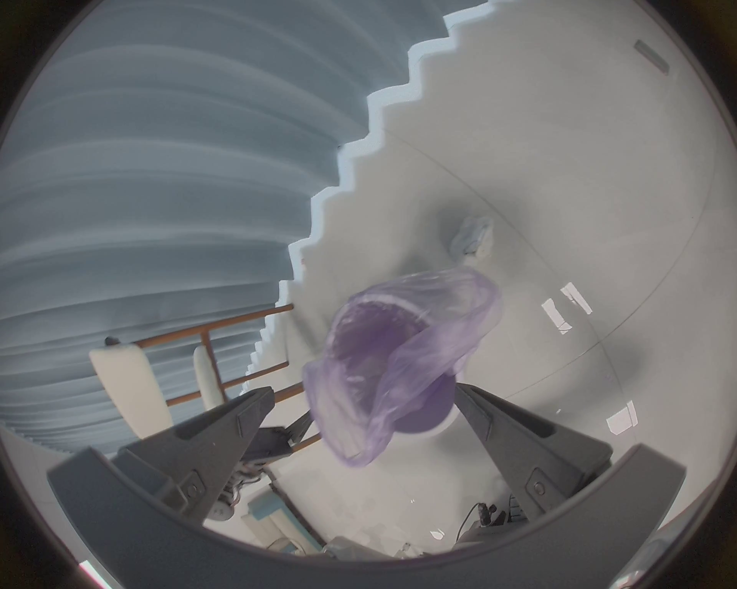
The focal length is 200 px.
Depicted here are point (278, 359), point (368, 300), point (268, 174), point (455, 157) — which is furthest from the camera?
point (278, 359)

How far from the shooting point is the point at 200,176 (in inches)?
14.63

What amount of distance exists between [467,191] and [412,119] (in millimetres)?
248

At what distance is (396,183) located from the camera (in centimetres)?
47.1

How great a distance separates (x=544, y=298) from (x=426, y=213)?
12.65 inches

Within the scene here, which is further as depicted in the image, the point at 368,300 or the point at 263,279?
the point at 263,279

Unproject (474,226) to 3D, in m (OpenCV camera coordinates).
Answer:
(0.191, -0.122, 0.318)

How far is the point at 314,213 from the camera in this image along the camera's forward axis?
26.50 inches

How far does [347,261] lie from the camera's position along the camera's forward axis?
24.22 inches

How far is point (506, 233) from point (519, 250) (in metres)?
0.046

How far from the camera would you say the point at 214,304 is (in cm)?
66.8

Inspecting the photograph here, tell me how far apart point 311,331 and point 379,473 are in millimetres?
685

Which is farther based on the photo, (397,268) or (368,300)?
(397,268)

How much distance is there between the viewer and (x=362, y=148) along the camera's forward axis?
50.9 cm

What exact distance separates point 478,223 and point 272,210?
0.571 meters

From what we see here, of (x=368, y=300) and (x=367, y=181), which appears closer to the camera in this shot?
(x=368, y=300)

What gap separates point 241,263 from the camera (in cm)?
64.0

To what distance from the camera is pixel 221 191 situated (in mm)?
431

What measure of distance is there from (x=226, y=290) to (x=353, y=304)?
67.6 centimetres

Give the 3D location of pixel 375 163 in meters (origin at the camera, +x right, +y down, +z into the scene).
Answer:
(0.024, -0.365, 0.492)

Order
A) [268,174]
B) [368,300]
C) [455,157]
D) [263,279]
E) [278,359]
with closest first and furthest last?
1. [368,300]
2. [455,157]
3. [268,174]
4. [263,279]
5. [278,359]

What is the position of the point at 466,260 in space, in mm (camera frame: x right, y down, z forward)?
(197, -67, 367)

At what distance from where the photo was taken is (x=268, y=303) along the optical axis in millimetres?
866
